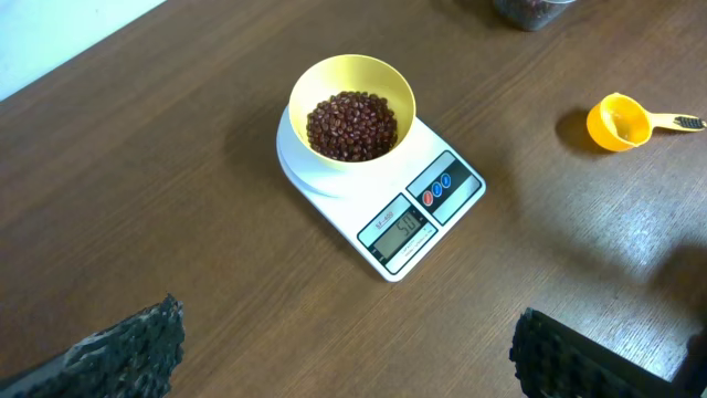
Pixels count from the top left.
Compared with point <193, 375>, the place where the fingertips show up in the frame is higher.
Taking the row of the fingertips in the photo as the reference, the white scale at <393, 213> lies above it.
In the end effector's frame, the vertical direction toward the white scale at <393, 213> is down.
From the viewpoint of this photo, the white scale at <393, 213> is 0.372 m away.
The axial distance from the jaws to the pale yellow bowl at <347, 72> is 0.321 m.
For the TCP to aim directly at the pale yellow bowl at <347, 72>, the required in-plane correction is 0.007 m to the left and 0.027 m up.
